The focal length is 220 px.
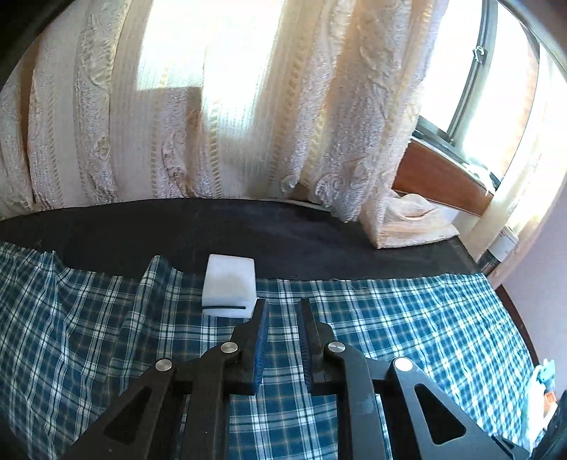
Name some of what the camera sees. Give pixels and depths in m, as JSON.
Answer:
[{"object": "checked cloth", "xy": [389, 318], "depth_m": 0.226}]

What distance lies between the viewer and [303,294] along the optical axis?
22.6cm

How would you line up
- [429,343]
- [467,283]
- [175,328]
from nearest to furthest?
[175,328], [429,343], [467,283]

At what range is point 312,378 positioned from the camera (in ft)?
0.221

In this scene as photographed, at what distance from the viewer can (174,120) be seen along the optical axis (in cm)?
19.7

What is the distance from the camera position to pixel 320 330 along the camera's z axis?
0.094 m

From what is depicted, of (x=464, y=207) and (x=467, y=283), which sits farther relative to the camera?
(x=464, y=207)

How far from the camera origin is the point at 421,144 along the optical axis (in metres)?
0.298

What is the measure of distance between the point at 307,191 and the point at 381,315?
17.9cm

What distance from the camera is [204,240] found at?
24.1 cm

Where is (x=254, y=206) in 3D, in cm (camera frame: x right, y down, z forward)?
(-4.1, -5.9, 29.7)

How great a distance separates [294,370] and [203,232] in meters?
0.182

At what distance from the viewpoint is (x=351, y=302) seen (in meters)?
0.232

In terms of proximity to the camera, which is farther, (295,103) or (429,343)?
(429,343)

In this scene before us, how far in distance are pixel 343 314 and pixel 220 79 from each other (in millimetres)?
262

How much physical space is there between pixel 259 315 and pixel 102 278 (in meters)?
0.195

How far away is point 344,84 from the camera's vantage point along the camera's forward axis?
0.135 metres

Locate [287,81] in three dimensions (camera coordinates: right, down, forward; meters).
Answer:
(0.002, -0.135, 0.138)
